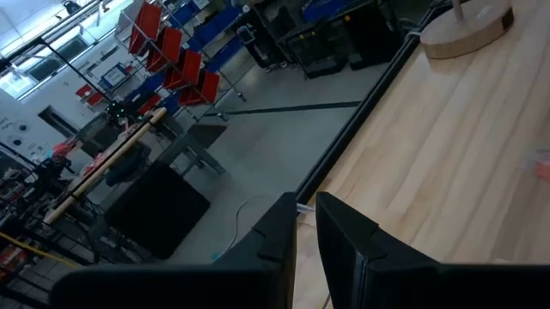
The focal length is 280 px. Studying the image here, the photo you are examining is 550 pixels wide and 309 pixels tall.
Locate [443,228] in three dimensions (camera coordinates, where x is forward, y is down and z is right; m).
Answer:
(0.296, 0.077, 0.178)

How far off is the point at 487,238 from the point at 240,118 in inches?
136.65

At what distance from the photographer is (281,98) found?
10.662 feet

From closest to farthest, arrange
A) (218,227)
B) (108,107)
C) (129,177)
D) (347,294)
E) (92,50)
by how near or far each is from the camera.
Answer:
(347,294), (218,227), (108,107), (129,177), (92,50)

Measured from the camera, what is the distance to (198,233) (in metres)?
2.235

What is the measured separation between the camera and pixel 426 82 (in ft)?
1.597

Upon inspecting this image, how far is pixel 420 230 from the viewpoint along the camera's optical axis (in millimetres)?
308

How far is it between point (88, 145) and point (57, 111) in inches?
55.78

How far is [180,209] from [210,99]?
1786mm

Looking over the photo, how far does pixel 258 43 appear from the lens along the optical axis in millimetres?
3958

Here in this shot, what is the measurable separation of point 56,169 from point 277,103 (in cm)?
223.6

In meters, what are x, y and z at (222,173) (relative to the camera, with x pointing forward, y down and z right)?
(2.773, 0.167, -0.543)

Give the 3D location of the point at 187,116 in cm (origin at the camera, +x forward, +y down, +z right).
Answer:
(439.0, -64.3, -140.4)

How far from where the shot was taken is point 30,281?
2.526 metres

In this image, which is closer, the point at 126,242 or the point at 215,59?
the point at 126,242

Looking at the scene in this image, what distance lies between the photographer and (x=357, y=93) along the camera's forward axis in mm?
2326

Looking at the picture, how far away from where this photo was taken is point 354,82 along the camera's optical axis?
97.71 inches

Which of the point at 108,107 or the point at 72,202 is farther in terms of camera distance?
the point at 108,107

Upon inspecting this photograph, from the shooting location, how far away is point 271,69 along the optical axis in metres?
4.300

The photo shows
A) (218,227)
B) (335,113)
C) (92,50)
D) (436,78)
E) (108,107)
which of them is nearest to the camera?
(436,78)

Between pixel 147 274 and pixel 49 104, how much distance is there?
4.850 meters

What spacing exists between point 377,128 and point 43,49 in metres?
4.745
